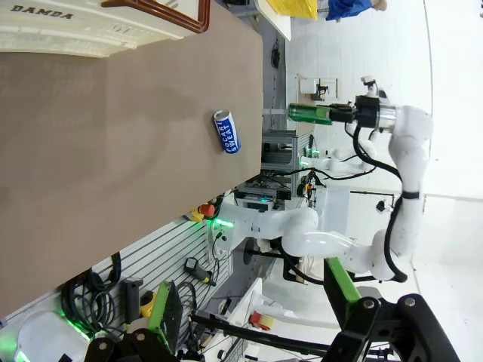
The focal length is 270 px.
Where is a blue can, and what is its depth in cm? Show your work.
Position in the image: (226, 131)
Opposite edges: (218, 134), (235, 129)
Size in the image = √((235 − 218)² + (134 − 129)²) = 18 px
Actual size ≈ 5.3 cm
Depth = focal length × actual size / size in the image = 270 × 5.3 / 18 = 79.5 cm
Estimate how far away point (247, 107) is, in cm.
95.5
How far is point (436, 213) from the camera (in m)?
3.747
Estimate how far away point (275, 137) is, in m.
2.889
